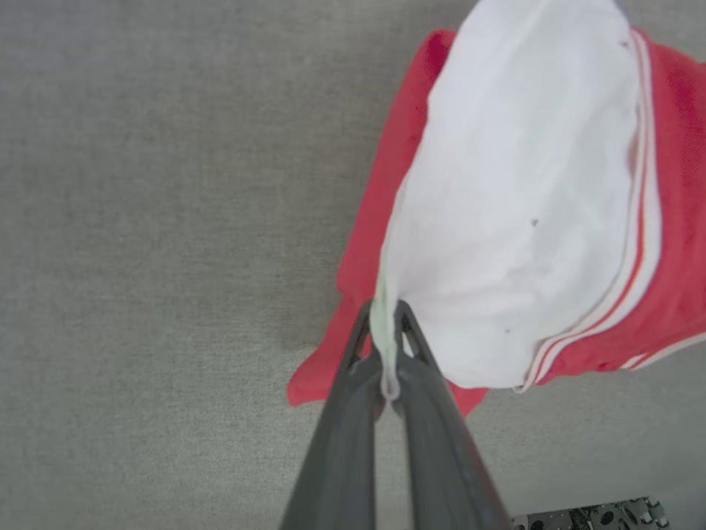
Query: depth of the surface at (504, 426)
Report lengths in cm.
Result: around 19.5cm
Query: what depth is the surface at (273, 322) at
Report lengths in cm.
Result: around 17.1cm
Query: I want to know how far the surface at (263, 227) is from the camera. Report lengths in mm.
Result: around 161mm
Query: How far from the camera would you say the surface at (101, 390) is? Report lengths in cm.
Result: around 17.6cm
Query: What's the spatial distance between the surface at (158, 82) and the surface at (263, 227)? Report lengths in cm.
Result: around 7.1cm
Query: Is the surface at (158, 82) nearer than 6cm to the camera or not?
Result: no
